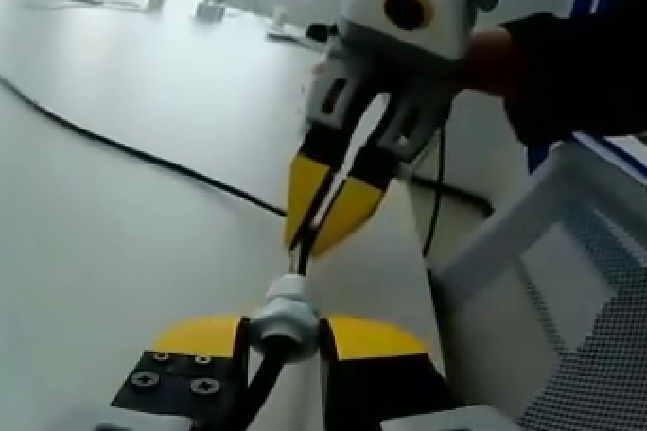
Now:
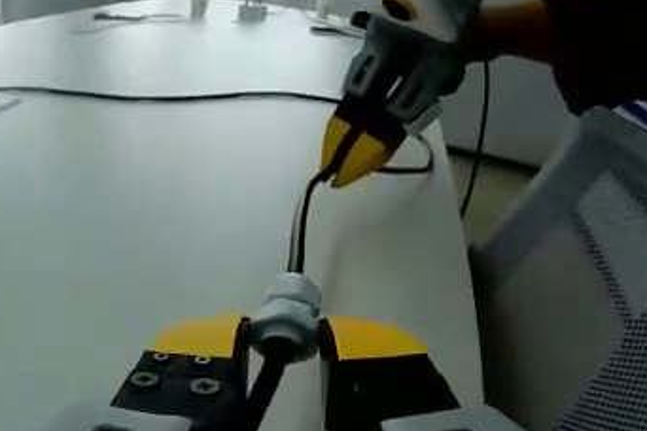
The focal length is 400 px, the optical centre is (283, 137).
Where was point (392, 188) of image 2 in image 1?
hidden
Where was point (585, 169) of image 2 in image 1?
[556, 197]
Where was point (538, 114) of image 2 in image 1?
[480, 145]
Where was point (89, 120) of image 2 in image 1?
[39, 99]
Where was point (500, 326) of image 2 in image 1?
[459, 350]
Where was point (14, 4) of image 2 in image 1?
out of view
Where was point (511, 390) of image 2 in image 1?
hidden
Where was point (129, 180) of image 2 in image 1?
[77, 169]
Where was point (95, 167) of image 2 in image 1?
[42, 150]
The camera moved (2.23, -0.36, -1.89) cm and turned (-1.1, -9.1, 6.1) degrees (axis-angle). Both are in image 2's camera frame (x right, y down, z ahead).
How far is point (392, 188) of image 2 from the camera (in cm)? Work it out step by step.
Same point in image 1: hidden, so can't triangulate
Depth by eye ≈ 40.5 cm
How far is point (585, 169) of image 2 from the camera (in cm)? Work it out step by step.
Same point in image 1: (556, 197)
Lens distortion: too large to triangulate
Depth by eye ≈ 23.7 cm
